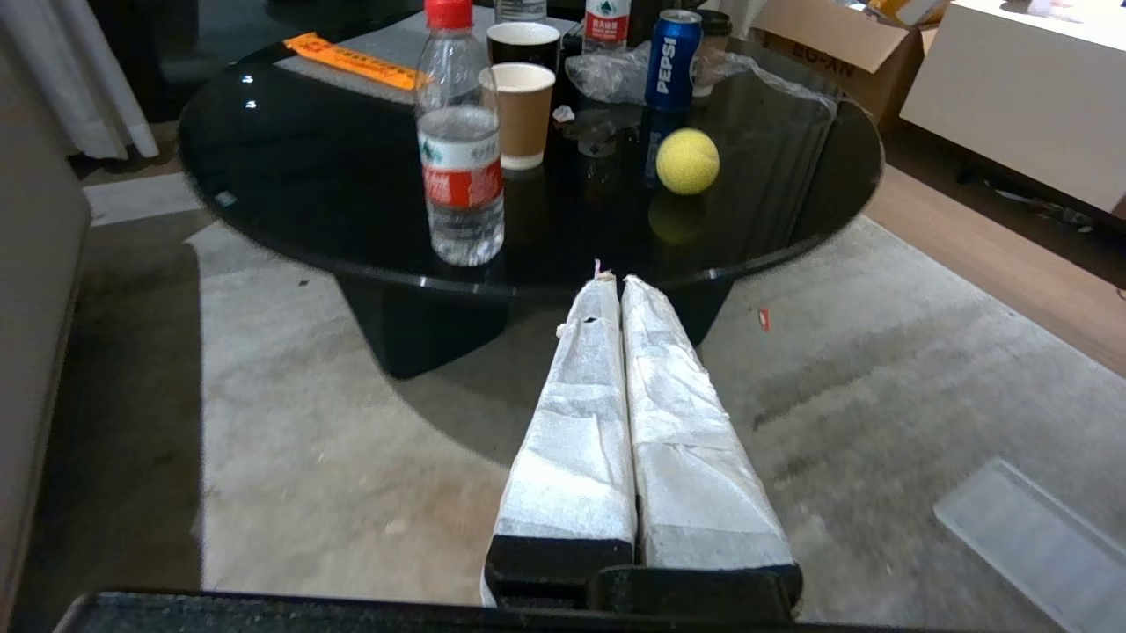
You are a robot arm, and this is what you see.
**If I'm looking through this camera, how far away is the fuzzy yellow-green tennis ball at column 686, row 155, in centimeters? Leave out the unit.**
58

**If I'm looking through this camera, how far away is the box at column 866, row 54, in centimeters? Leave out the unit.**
170

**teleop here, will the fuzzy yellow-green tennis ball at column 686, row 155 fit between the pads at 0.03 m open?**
No.

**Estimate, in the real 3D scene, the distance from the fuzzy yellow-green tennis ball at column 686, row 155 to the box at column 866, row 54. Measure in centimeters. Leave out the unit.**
152

